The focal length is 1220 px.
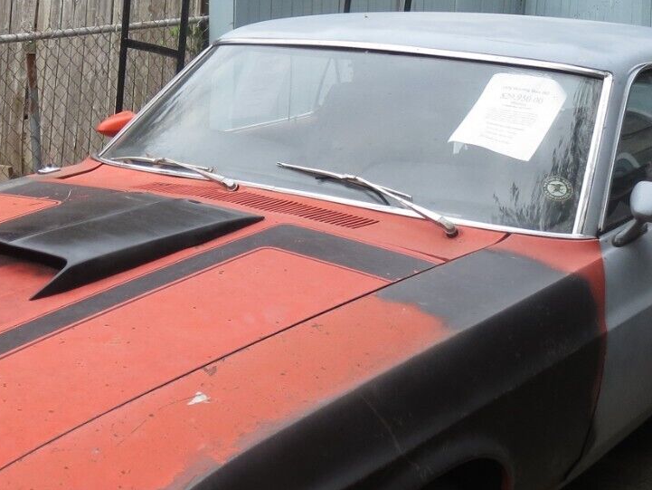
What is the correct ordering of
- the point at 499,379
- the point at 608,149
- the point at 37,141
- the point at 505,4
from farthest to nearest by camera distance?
the point at 505,4 → the point at 37,141 → the point at 608,149 → the point at 499,379

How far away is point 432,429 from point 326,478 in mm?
355

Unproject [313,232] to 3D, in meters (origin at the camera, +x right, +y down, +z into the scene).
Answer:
(-0.03, -0.03, 3.21)

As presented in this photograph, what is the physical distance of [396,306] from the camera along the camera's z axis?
280 cm

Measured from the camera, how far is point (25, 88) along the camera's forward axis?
26.1 feet

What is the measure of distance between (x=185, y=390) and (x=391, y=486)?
0.45m

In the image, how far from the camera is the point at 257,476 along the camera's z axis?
2152 mm

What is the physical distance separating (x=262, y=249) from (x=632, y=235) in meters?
1.02

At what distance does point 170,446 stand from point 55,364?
412 mm

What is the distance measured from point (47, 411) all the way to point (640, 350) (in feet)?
5.98

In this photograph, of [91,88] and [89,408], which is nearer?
[89,408]

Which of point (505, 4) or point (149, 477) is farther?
point (505, 4)

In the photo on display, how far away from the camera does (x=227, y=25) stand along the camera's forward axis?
790 centimetres

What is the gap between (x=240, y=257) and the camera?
9.95 ft

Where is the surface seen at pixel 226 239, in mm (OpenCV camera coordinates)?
(-257, -13, 3146)

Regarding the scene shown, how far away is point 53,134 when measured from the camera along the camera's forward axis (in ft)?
26.1

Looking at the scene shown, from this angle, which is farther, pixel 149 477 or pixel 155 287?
pixel 155 287

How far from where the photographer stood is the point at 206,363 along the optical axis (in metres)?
2.46

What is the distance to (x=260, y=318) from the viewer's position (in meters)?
2.69

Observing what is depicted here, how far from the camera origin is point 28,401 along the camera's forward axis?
2.29 meters

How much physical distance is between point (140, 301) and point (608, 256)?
4.20 ft

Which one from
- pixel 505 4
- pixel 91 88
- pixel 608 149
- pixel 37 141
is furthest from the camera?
pixel 505 4

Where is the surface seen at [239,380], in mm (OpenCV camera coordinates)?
(-172, 268, 2399)
